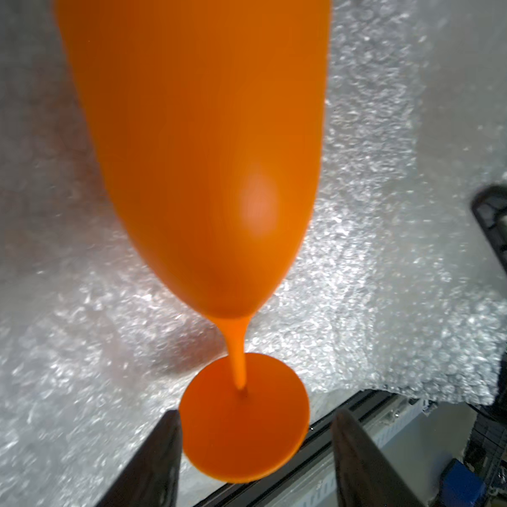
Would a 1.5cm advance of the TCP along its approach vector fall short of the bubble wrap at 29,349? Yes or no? yes
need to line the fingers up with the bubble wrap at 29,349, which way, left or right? left
